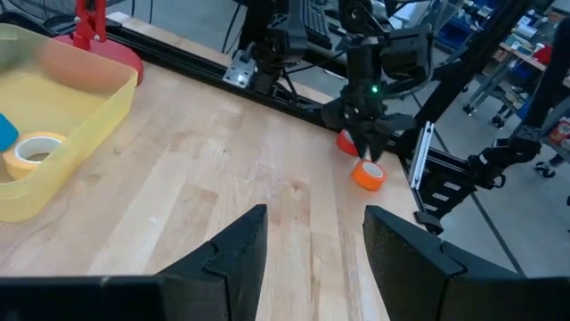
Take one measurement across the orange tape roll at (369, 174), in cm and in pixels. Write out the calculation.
Actual size ≈ 6.0 cm
Opposite edges: (355, 166), (382, 183)
Size in the image = √((382 - 355)² + (183 - 166)²) = 32 px
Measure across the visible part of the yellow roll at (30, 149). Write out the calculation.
Actual size ≈ 6.0 cm
Opposite edges: (8, 172), (48, 132)
Size in the image = √((48 - 8)² + (172 - 132)²) = 57 px
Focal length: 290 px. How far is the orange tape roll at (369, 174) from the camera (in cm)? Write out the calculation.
Distance from the camera = focal length × actual size / size in the image = 290 × 6.0 / 32 = 54.4 cm
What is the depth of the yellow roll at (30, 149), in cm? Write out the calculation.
Distance from the camera = focal length × actual size / size in the image = 290 × 6.0 / 57 = 30.5 cm
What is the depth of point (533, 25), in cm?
376.7
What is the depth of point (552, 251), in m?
2.33
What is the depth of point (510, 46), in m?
3.63
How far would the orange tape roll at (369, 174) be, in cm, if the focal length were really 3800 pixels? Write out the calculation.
Distance from the camera = focal length × actual size / size in the image = 3800 × 6.0 / 32 = 712.5 cm
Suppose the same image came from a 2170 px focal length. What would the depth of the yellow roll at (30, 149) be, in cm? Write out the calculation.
Distance from the camera = focal length × actual size / size in the image = 2170 × 6.0 / 57 = 228.4 cm
